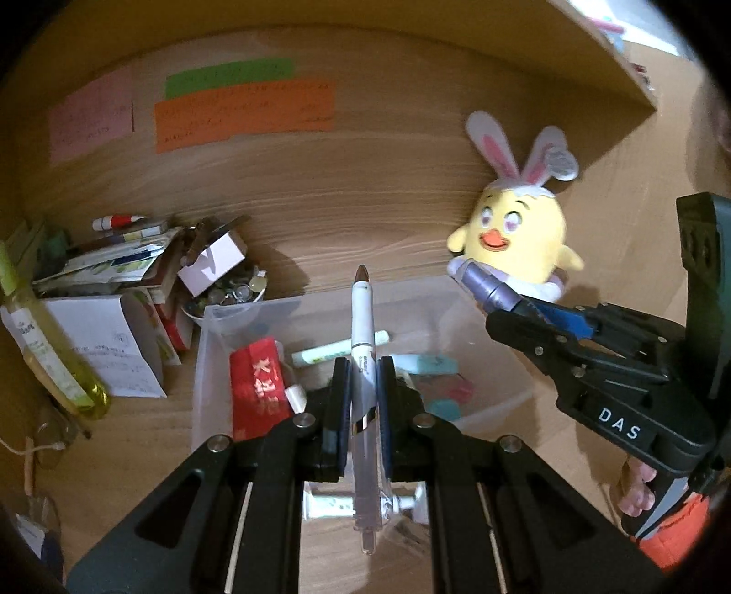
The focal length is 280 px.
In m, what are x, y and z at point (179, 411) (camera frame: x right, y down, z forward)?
(-0.189, 0.117, 0.222)

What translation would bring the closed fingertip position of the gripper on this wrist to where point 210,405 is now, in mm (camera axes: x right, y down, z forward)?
(-114, 46, 43)

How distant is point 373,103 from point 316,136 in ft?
0.264

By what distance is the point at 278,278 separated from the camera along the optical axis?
37.7 centimetres

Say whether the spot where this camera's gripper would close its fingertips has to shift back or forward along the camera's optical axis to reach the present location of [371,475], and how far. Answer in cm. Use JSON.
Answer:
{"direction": "back", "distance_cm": 4.0}

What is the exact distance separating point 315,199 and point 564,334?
0.999 ft

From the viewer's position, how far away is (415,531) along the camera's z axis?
0.153 m

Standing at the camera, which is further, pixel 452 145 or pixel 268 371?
pixel 452 145

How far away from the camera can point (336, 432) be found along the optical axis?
0.237 feet

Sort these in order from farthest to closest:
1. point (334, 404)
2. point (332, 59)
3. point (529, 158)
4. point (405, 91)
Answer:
point (529, 158) > point (405, 91) > point (332, 59) > point (334, 404)

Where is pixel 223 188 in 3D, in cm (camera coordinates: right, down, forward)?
(-16.5, -12.5, 28.0)

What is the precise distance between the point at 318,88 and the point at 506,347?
327mm

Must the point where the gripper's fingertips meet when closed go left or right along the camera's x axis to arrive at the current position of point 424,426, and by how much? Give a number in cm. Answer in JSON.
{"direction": "right", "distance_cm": 1.7}

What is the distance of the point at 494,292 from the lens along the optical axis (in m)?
0.157

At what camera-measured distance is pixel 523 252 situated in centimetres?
30.4

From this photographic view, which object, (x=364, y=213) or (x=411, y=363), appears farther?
(x=364, y=213)

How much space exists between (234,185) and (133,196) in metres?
0.134

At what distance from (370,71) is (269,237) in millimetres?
242

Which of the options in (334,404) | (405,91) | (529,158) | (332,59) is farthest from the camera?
(529,158)

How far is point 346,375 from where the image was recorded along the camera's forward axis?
0.103 metres

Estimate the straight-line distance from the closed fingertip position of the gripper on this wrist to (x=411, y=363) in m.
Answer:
0.157

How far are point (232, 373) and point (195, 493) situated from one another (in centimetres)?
20.8

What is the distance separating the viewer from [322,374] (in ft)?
0.914

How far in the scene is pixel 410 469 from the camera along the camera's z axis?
0.063 metres

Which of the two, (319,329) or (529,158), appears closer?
(319,329)

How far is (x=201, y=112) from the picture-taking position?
21.6cm

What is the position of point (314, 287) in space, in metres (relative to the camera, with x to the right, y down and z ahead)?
(-0.075, -0.012, 0.405)
